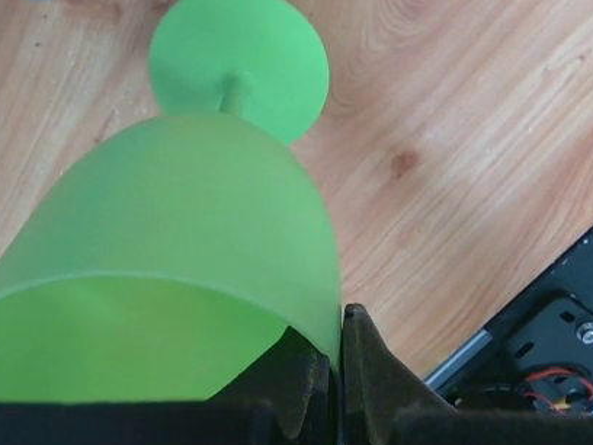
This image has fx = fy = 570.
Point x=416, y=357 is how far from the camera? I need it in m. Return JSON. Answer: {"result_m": 0.372}
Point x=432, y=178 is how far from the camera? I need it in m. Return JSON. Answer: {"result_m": 0.307}
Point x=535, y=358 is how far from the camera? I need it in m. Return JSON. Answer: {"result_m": 0.362}
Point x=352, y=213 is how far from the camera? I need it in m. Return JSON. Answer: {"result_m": 0.318}
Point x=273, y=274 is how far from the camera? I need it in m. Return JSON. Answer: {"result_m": 0.108}
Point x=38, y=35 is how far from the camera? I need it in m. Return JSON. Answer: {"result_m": 0.274}
